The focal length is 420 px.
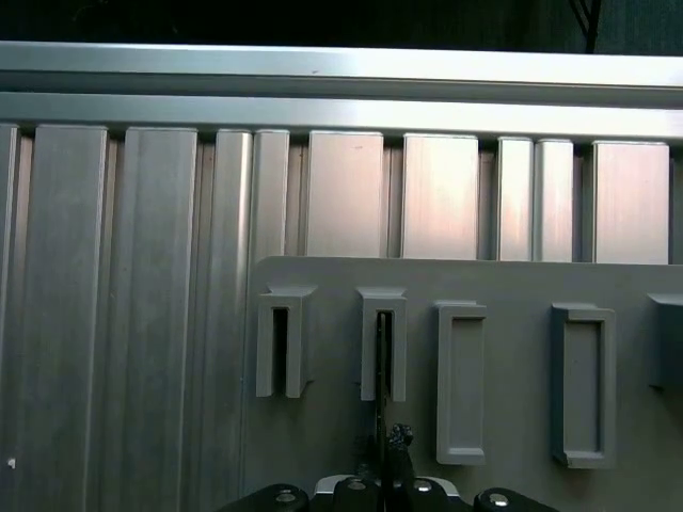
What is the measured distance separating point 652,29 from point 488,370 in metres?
1.24

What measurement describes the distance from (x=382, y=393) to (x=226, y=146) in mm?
117

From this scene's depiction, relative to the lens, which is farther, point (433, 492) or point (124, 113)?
point (124, 113)

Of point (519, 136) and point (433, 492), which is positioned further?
point (519, 136)

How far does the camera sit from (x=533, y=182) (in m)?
0.18

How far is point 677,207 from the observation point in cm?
17.8

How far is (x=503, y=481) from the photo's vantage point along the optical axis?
0.544 feet

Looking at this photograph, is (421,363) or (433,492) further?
(421,363)

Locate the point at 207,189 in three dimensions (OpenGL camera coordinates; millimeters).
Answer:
(-56, 31, -178)

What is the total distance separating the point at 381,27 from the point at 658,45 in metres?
0.67

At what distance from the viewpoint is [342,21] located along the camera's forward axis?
1003 millimetres

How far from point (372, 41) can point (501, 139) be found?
950mm

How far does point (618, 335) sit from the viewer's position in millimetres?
167

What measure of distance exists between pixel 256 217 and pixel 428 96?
89 mm

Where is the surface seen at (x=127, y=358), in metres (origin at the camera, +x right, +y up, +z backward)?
(-0.088, -0.040, -0.175)

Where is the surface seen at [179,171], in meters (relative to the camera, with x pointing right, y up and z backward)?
(-0.067, 0.038, -0.177)

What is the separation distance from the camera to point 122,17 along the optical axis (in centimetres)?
101.5

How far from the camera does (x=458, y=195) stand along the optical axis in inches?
6.90

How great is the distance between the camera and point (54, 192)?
177mm

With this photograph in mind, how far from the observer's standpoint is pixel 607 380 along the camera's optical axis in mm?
155

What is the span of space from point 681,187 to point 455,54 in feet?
0.37
